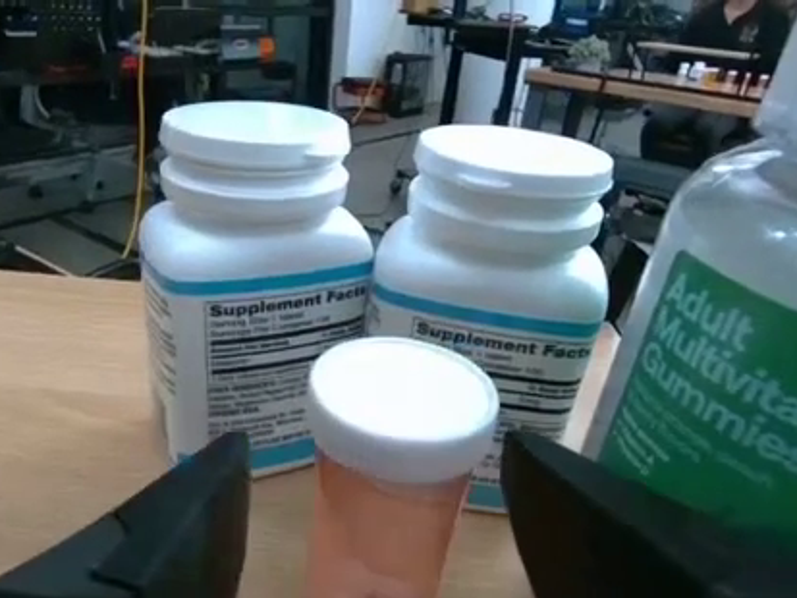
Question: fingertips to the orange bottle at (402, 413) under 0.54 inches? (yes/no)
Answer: no

